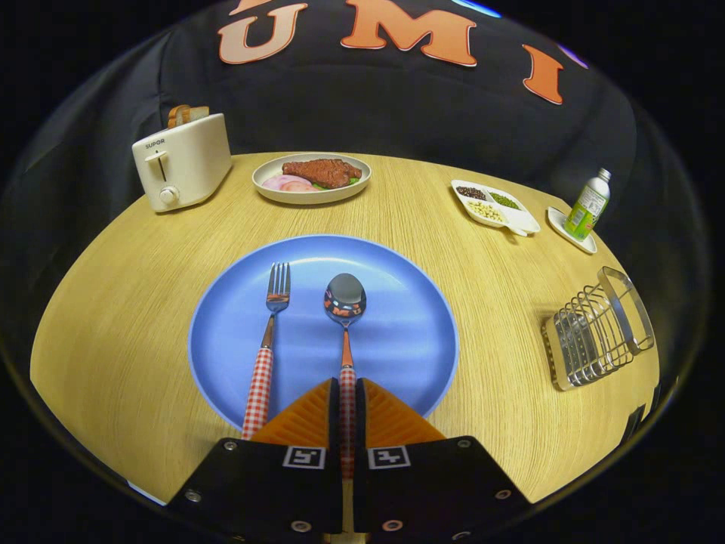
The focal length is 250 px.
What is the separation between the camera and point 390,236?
30.0cm

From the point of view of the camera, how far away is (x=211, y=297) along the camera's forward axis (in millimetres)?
173

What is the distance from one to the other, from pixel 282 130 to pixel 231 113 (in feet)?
0.621

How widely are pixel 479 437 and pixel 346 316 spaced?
0.157m

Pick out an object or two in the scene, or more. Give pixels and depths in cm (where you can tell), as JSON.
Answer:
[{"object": "white toaster", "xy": [182, 160], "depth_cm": 24.9}, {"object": "small bottle", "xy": [589, 204]}, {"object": "fork", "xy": [267, 343], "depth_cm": 15.5}, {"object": "wire cutlery holder", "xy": [597, 329]}, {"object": "spoon", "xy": [345, 317], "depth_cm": 18.9}, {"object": "blue plate", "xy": [387, 332], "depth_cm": 19.1}]

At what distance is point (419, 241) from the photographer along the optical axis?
29.8cm

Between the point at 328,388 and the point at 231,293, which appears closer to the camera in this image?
the point at 328,388

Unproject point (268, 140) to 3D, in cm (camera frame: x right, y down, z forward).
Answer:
(-26.5, -44.5, 58.6)

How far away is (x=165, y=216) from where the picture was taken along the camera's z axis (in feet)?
0.987

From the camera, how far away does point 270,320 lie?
0.177 m

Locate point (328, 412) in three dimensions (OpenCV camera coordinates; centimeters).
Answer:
(-1.5, 7.6, 9.8)

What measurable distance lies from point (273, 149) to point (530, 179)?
2.647 feet

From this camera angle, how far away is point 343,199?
0.359m

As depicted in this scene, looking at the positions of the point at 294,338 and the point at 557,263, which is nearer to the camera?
the point at 294,338

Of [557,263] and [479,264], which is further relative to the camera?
[557,263]

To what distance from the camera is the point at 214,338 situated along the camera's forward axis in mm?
160

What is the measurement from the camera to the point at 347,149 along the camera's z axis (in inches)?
23.70

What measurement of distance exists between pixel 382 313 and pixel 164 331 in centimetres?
20.3
